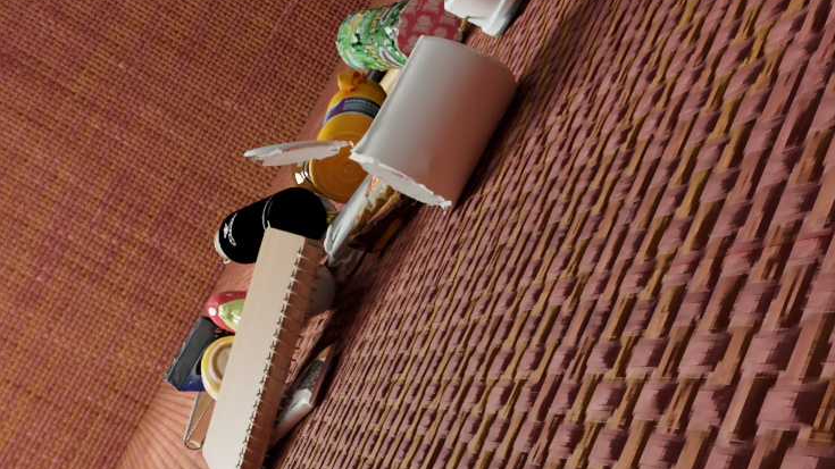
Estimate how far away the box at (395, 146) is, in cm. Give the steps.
Opposite edges: (247, 151), (455, 201)
True size across the view ≈ 14.0 cm
Size in pixels = √((455 − 247)² + (201 − 151)²) = 214 px
Focal length ≈ 1040 px
Depth = focal length × true size ÷ size in pixels = 1040 × 14.0 ÷ 214 = 68.0 cm
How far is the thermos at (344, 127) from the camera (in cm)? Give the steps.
Opposite edges: (365, 72), (322, 196)
True size across the view ≈ 14.2 cm
Size in pixels = √((365 − 322)² + (196 − 72)²) = 131 px
Depth = focal length × true size ÷ size in pixels = 1040 × 14.2 ÷ 131 = 112.7 cm
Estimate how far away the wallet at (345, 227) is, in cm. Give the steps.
Opposite edges: (360, 183), (345, 273)
True size across the view ≈ 8.4 cm
Size in pixels = √((360 − 345)² + (273 − 183)²) = 91 px
Depth = focal length × true size ÷ size in pixels = 1040 × 8.4 ÷ 91 = 96.0 cm
